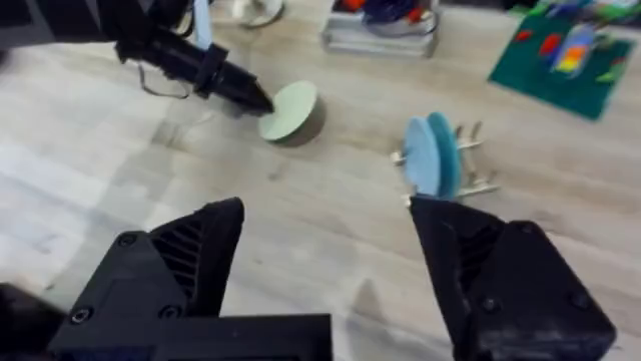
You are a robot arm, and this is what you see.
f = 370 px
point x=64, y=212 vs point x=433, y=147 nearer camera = Point x=433, y=147
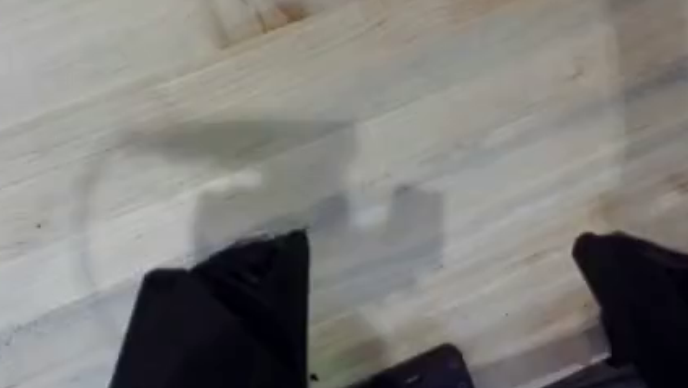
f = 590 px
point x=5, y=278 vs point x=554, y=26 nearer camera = Point x=5, y=278
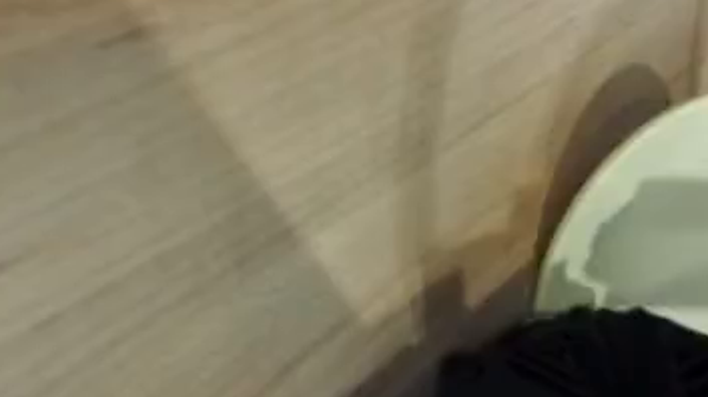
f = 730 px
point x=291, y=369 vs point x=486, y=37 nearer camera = Point x=291, y=369
